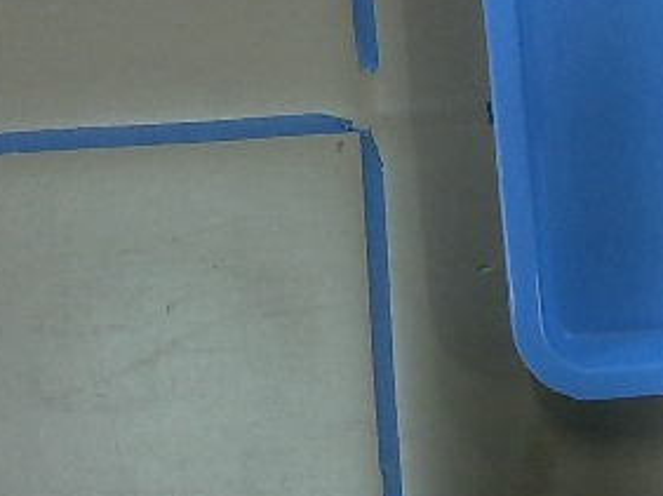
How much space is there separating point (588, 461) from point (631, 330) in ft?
0.221

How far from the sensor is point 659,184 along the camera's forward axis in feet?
1.674

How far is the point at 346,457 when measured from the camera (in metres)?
0.531

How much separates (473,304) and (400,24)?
0.454ft

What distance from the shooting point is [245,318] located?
53.0 centimetres

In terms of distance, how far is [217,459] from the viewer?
536 mm

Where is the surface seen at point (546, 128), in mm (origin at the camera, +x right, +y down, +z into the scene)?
(103, -57, 512)

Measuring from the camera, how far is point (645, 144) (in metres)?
0.509

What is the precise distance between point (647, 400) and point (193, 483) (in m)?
0.224

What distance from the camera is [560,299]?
51.7cm

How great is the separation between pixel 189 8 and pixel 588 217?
0.706ft

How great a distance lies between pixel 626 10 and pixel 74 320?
0.996 feet

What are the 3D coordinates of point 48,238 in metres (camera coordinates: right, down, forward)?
(-0.136, -0.005, 0.534)

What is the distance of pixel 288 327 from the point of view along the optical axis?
1.735 feet

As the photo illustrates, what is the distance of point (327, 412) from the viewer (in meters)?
0.530

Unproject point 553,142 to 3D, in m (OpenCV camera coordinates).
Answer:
(0.106, -0.051, 0.512)

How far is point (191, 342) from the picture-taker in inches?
20.98

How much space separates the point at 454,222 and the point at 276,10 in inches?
5.20
